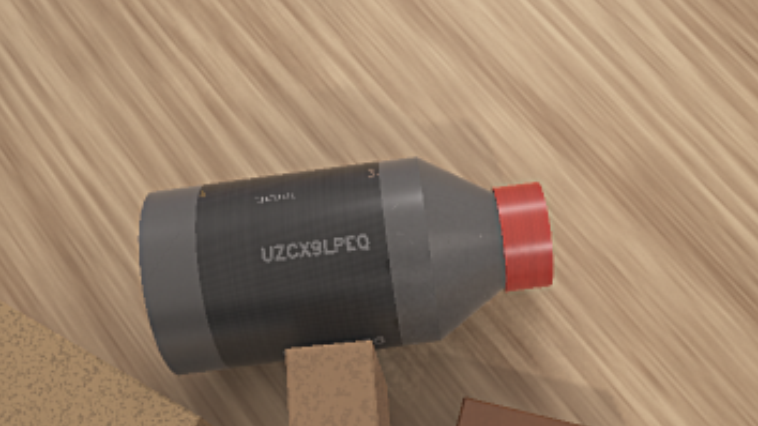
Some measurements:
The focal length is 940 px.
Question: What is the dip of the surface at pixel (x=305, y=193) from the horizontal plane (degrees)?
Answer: Approx. 25°.

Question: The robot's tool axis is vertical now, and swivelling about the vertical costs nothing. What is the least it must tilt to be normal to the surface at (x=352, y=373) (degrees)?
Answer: Approx. 0°.

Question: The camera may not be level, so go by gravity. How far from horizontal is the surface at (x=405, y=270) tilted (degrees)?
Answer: Approx. 32°.

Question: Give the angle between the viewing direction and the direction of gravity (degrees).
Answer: Approx. 24°.

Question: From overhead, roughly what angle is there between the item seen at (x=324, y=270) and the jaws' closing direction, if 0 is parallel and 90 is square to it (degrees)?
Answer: Approx. 8°.

